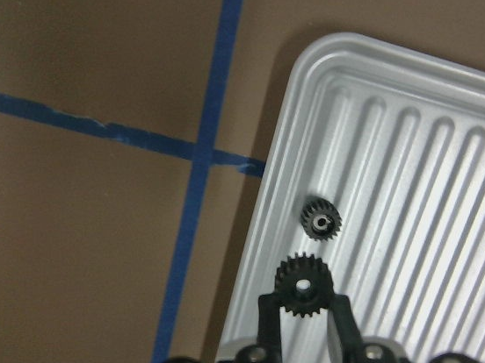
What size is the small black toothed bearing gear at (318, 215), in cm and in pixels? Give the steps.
Actual span ≈ 2.2 cm
Opposite edges: (311, 200), (329, 238)
Apparent span = √((329 - 311)² + (238 - 200)²) = 42 px
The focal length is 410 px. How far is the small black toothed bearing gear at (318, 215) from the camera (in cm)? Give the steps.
Depth = focal length × actual span / apparent span = 410 × 2.2 / 42 = 21.5 cm
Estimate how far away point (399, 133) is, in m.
0.219
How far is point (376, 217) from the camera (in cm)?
23.0
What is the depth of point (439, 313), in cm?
24.7
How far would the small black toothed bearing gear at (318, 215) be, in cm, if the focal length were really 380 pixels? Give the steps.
Depth = focal length × actual span / apparent span = 380 × 2.2 / 42 = 19.9 cm
